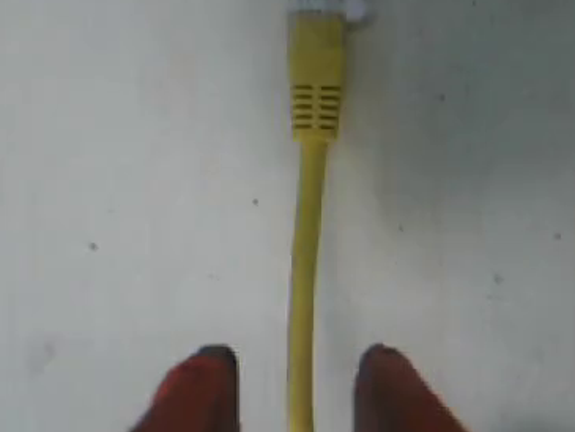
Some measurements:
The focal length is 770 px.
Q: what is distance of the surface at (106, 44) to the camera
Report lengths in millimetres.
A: about 190 mm
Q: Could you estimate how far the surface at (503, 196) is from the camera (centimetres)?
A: about 14.9 cm
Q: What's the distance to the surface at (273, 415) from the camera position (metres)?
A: about 0.171 m
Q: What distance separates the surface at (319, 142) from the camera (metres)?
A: about 0.154 m
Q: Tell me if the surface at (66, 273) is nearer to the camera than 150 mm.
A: no
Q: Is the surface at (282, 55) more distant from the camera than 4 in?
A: yes
